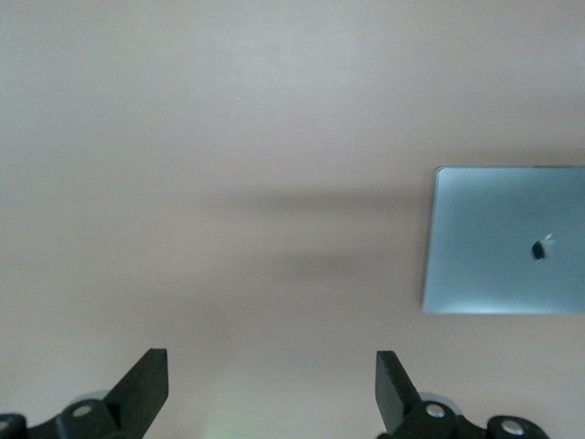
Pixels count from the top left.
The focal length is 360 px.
The laptop at x=507, y=243 is to the right of the end effector, true? Answer yes or no.
yes

The laptop at x=507, y=243: still ahead of the fingertips after they advance 17 centimetres in the direction they face? Answer yes or no.
yes

